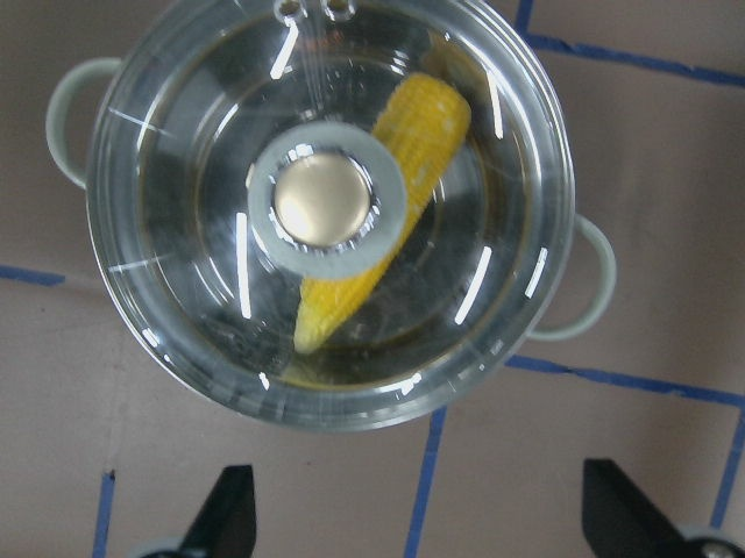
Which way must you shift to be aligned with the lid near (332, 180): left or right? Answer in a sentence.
Relative to my fingers, the lid near (332, 180) is on my left.
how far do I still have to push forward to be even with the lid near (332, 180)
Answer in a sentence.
The axial distance from the jaws to the lid near (332, 180) is 5.7 cm.
